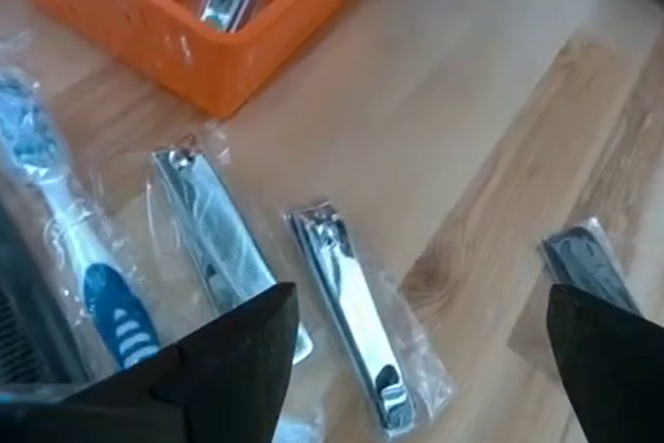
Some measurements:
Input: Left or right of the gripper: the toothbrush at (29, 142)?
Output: left
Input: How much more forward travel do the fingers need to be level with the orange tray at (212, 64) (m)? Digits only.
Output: 0.06
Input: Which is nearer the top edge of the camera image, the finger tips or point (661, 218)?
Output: point (661, 218)
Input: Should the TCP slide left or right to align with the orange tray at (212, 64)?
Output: left
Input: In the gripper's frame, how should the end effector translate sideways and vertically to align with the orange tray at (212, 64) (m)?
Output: 0.06 to the left, 0.05 up
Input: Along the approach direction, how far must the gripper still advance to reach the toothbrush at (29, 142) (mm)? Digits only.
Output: 57
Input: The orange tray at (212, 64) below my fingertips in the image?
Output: no
